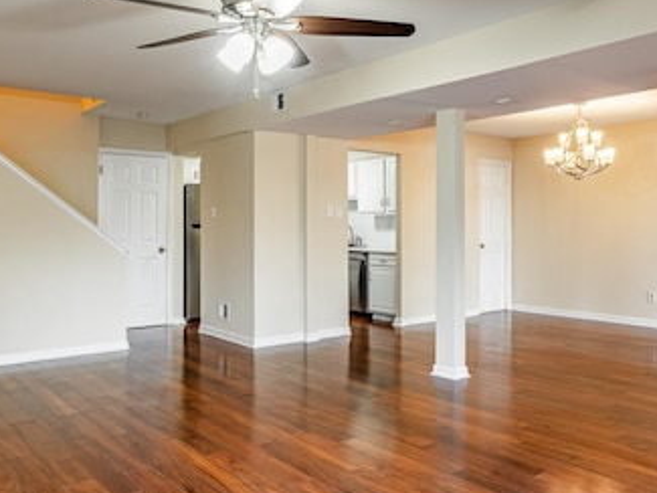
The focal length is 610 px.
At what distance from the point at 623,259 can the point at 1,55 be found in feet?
21.8

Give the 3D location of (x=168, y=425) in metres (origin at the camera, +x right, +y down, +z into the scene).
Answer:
(-0.97, 1.10, 3.83)

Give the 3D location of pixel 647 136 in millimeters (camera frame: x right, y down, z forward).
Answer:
(3748, -1290, 6855)

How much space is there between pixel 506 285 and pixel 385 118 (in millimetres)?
4078

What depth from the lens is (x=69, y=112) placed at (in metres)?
6.56

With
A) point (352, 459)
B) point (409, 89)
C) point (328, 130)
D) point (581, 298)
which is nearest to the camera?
point (352, 459)

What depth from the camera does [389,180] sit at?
7813 mm

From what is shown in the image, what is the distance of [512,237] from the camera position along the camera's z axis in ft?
27.6

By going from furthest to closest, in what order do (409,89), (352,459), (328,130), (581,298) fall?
1. (581,298)
2. (328,130)
3. (409,89)
4. (352,459)

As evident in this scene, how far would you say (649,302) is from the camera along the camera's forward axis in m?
6.87

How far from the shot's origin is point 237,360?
18.5 ft

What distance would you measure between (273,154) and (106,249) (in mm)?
1893

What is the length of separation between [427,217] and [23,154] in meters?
4.49

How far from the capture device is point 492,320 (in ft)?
24.8

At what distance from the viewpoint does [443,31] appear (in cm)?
381

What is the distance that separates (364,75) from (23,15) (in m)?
2.27

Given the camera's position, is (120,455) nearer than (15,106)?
Yes

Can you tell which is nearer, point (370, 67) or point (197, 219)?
point (370, 67)

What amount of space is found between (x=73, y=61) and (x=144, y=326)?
3628 millimetres

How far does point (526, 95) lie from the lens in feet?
14.2

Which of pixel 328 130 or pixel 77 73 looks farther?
pixel 328 130

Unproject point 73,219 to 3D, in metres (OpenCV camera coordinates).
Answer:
(-2.39, -0.26, 5.96)

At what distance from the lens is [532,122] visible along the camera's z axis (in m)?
6.94
